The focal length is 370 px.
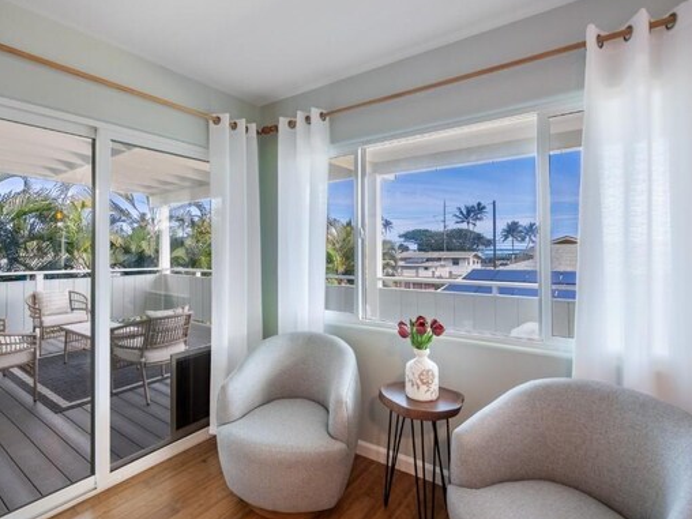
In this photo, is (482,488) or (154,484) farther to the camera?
(154,484)

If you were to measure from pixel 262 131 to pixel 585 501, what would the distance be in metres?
2.85

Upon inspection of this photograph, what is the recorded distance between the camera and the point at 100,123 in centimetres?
204

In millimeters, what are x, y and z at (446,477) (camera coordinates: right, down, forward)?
(568, 1253, 2225)

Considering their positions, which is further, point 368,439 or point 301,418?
point 368,439

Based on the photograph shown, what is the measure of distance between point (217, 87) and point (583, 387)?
2.88 meters

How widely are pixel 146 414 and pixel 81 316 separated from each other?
0.83 m

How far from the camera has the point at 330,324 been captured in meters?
2.68

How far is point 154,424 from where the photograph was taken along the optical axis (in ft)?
8.12

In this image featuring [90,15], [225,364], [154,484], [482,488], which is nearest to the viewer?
[482,488]

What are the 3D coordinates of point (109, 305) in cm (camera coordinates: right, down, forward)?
(-141, 27, 215)

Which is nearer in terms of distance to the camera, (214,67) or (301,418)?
(301,418)

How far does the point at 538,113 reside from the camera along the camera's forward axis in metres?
2.06

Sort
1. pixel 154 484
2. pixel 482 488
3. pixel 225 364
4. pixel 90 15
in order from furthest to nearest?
pixel 225 364
pixel 154 484
pixel 90 15
pixel 482 488

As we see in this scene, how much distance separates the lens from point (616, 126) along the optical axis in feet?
5.67

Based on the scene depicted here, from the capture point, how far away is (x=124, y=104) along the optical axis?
2152mm

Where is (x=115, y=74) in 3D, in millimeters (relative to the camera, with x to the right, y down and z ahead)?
(-1377, -1103, 2101)

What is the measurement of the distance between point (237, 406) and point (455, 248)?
1639mm

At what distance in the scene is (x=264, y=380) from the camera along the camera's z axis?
2.30m

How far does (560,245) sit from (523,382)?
0.75 metres

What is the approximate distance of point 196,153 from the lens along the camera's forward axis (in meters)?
2.61

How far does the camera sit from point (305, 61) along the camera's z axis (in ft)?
7.91

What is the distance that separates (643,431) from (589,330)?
46cm
